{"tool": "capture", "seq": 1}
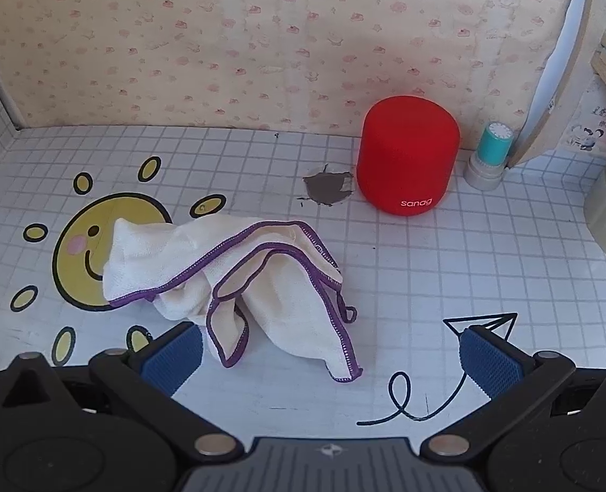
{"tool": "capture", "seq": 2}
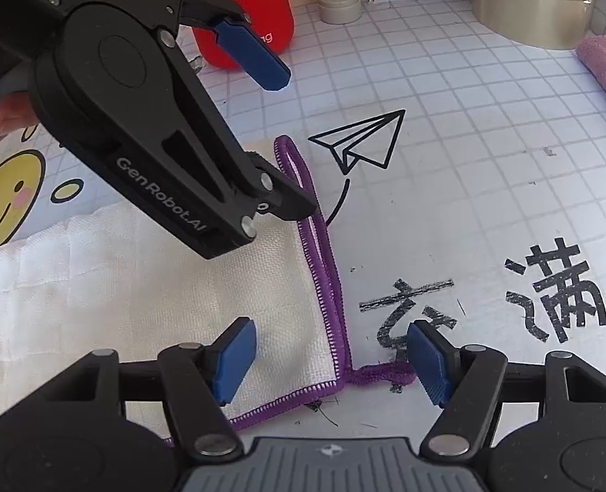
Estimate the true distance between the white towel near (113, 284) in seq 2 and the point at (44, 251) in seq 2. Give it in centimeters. Best guess: 7.0 centimetres.
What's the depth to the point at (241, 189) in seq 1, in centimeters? 34.8 centimetres or so.
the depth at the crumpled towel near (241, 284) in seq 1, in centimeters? I'd say 24.4 centimetres.
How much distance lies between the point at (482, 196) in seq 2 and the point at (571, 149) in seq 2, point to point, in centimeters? Somewhere around 7.4 centimetres.
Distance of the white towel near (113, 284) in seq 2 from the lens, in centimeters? About 19.9 centimetres.
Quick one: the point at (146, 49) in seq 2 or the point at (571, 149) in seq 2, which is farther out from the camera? Looks like the point at (571, 149) in seq 2.
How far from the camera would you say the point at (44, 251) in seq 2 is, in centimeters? 21.9 centimetres.
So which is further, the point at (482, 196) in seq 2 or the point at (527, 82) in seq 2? I'd go with the point at (527, 82) in seq 2.
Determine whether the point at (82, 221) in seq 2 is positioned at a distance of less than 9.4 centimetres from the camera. no
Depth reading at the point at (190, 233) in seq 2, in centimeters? I'd say 12.0 centimetres.
